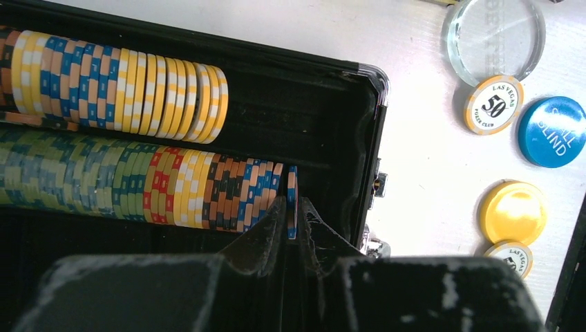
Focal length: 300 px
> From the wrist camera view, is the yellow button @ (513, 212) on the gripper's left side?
Nope
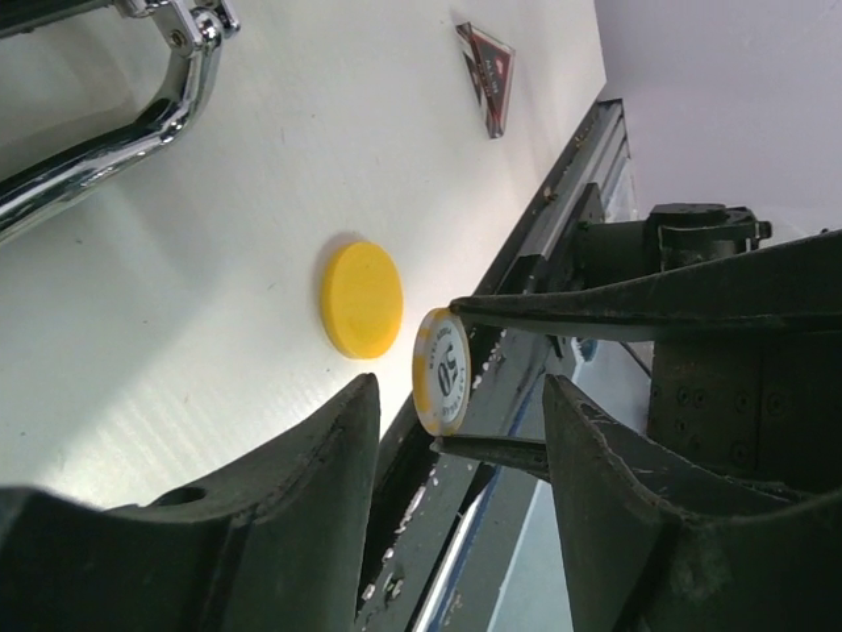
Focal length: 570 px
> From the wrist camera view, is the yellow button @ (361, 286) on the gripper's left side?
Yep
